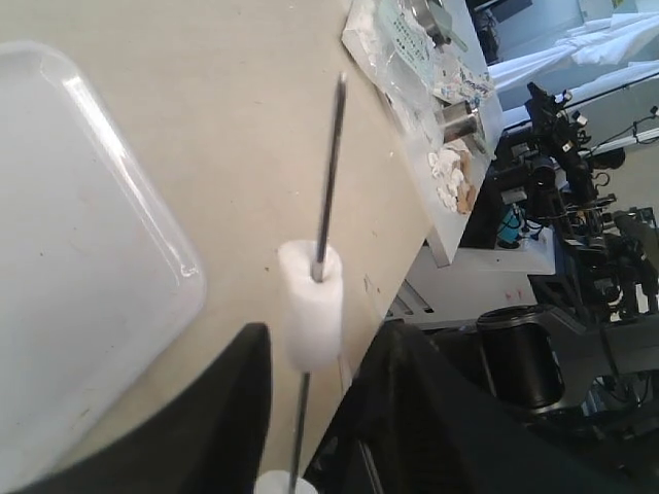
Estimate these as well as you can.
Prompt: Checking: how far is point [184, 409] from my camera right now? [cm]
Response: about 8.0 cm

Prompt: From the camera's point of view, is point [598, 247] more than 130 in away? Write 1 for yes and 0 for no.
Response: 0

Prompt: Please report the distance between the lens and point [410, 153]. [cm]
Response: about 88.6 cm

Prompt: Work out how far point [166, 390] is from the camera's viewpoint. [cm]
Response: about 31.5 cm

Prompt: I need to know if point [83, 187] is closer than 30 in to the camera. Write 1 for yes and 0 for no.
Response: 1

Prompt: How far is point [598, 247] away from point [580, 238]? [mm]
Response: about 51 mm

